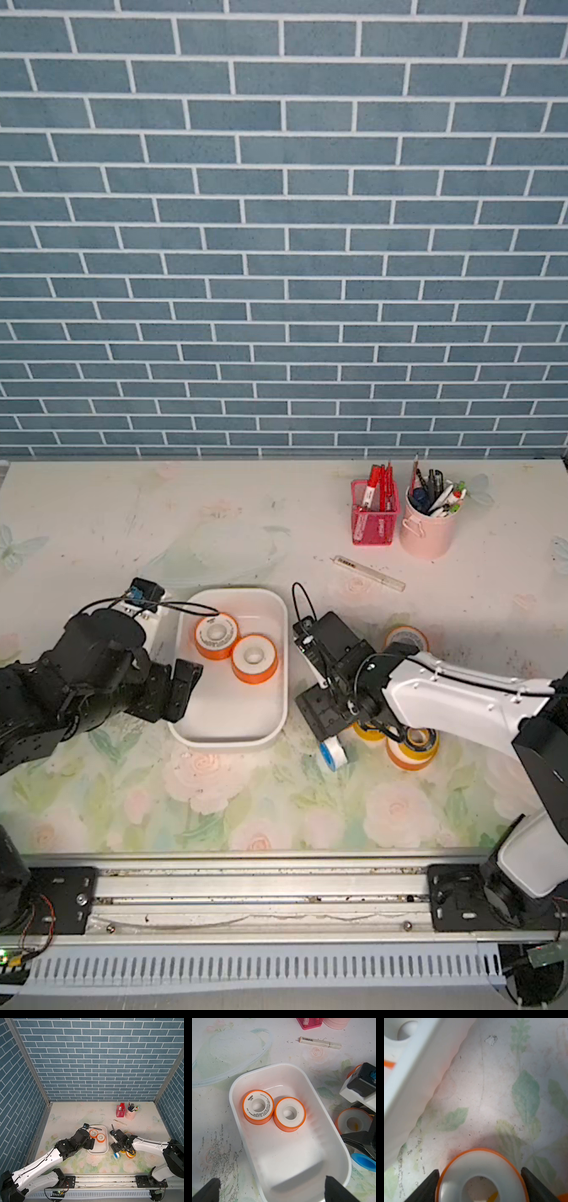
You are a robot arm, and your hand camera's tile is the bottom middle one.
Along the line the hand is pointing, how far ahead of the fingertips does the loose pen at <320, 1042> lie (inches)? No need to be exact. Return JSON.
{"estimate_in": 14}

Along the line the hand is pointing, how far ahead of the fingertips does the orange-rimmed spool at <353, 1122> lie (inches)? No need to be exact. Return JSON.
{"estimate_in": 7}

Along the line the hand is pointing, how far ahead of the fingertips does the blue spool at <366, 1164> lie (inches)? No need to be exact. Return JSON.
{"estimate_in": 4}

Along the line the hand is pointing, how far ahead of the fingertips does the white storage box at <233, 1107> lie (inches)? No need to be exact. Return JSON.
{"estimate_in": 5}

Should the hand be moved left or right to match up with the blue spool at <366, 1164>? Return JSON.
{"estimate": "right"}

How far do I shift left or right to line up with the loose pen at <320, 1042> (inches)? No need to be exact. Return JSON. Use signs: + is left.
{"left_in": -6}

